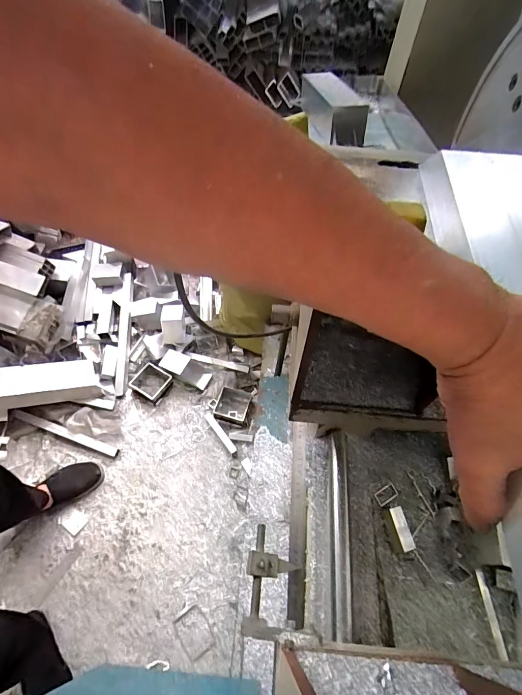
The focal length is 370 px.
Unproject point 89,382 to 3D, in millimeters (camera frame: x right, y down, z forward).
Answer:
(-566, 116, 1219)

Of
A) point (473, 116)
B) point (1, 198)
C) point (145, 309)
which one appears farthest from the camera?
point (145, 309)

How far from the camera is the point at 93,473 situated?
1089 mm

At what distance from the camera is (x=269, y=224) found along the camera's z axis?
0.474ft

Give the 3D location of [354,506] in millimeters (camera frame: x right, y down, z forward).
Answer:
(144, 245, 569)

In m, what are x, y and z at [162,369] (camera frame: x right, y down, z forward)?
(-0.336, 0.075, 1.257)

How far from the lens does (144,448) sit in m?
1.165

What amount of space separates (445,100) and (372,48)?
0.955 metres

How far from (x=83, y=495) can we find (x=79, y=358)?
1.455 feet

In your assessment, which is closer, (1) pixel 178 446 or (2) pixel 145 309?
(1) pixel 178 446

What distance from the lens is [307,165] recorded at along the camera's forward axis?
0.143 m

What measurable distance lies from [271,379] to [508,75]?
0.755m

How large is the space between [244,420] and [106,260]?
807 mm

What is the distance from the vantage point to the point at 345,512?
52.9cm

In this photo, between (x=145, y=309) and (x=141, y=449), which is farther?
(x=145, y=309)

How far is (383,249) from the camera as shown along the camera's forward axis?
0.161 m

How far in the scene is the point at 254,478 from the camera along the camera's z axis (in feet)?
2.764

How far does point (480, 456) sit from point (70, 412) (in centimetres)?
125.0

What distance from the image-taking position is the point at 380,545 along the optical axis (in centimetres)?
56.4

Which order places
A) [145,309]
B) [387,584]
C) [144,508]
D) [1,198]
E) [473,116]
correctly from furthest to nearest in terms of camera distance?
[145,309]
[144,508]
[387,584]
[473,116]
[1,198]

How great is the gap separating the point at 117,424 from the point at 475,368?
1.178 m

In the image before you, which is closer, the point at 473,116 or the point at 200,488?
the point at 473,116

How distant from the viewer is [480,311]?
0.173 m
